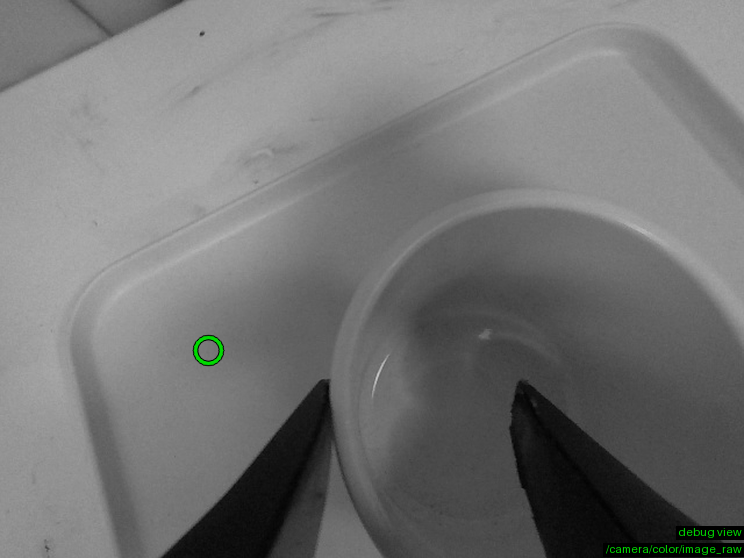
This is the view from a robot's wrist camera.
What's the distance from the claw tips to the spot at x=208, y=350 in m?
0.126 meters

